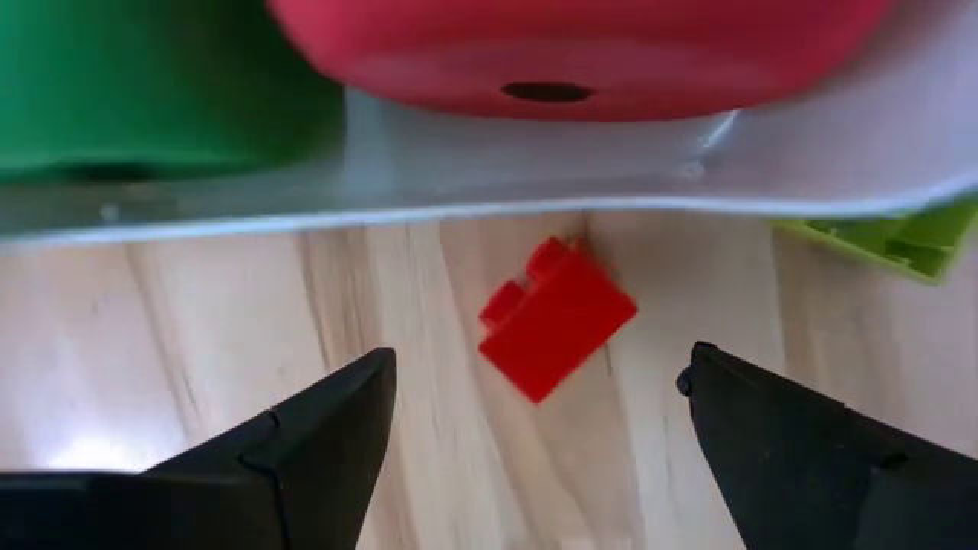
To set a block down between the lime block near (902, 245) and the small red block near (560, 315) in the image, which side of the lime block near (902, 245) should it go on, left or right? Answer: left
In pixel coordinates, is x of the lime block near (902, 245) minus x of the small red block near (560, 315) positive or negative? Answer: positive
